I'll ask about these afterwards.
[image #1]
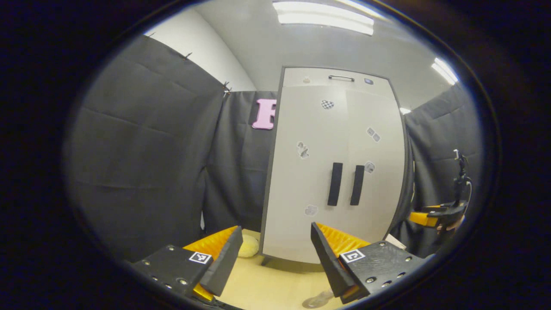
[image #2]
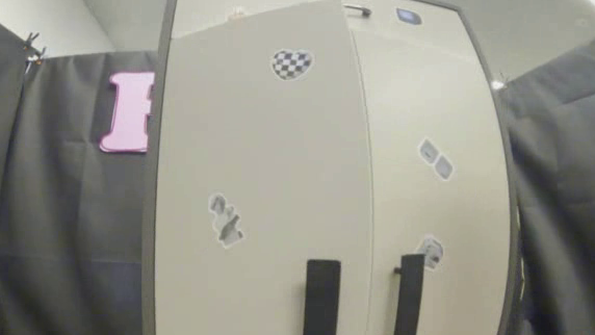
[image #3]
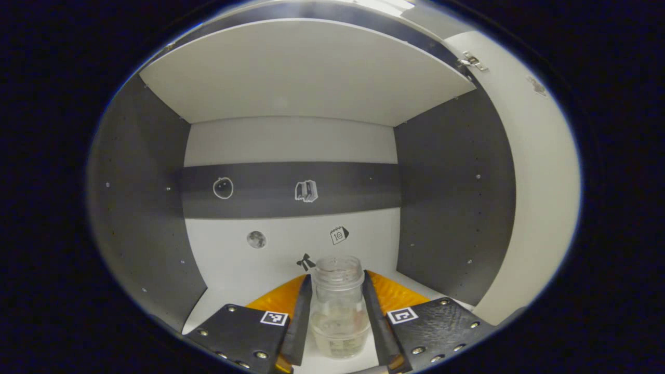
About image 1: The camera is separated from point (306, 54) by one hundred sixty-three centimetres.
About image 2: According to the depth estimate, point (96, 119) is ninety-two centimetres from the camera.
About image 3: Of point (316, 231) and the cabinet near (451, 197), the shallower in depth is the cabinet near (451, 197).
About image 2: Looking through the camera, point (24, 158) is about seventy-nine centimetres away.
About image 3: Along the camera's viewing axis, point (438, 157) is twenty-seven centimetres out.
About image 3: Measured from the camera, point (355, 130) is thirty-seven centimetres away.
